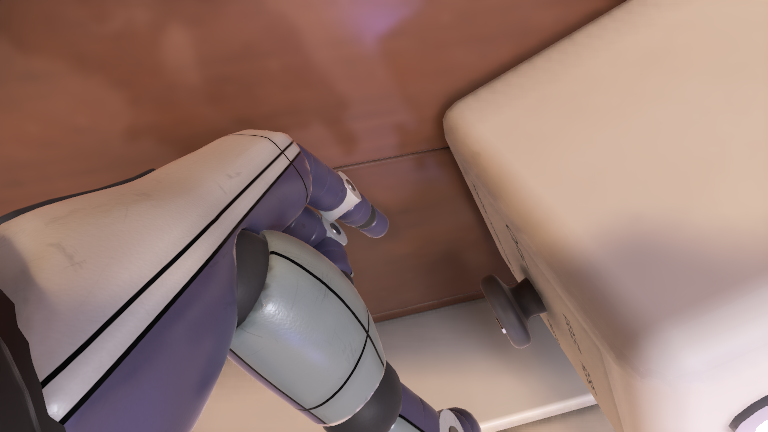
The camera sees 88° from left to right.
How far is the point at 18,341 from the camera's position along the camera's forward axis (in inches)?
1.82

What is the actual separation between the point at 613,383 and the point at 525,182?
0.241 feet

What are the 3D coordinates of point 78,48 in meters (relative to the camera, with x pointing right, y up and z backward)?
(-0.131, 0.072, -0.172)

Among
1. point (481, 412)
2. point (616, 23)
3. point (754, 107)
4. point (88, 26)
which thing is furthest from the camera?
point (481, 412)

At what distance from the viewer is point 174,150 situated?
20.7 centimetres

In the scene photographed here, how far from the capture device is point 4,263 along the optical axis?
0.05m

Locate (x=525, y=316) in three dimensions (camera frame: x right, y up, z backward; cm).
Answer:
(6.7, -4.7, -18.9)

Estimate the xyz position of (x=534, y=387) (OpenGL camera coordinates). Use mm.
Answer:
(102, -116, -272)

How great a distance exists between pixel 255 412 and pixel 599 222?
0.25 meters

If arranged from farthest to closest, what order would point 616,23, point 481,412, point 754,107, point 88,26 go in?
point 481,412 → point 616,23 → point 88,26 → point 754,107

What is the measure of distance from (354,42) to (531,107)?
0.292ft

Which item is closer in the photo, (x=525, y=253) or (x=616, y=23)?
(x=525, y=253)

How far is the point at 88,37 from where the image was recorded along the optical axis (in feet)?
0.56

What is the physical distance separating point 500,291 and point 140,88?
0.19 metres

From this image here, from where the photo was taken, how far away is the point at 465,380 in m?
0.28

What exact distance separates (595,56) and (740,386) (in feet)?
0.46

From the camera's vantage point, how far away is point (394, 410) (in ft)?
0.32

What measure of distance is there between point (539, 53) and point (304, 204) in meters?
0.16

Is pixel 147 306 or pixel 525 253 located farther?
pixel 525 253

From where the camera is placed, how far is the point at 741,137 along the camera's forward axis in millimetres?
122

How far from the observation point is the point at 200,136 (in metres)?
0.21

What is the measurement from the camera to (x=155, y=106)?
0.19 metres
